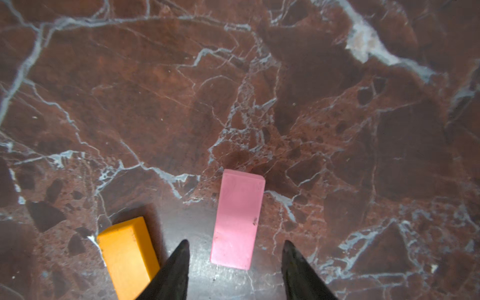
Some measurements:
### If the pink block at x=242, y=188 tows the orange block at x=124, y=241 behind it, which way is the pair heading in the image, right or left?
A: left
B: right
B

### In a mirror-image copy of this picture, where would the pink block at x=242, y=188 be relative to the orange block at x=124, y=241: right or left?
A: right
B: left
B

